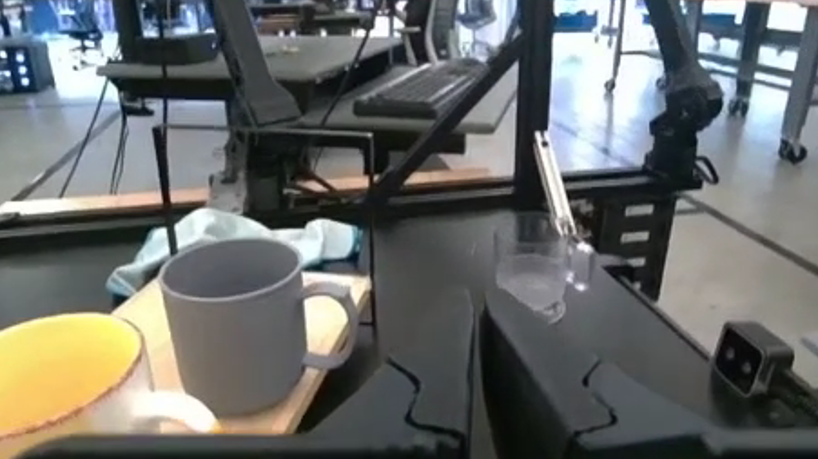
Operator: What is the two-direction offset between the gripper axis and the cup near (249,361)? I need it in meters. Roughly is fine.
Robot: 0.11 m left, 0.15 m down
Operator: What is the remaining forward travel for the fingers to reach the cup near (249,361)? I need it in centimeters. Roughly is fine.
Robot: Around 20 cm
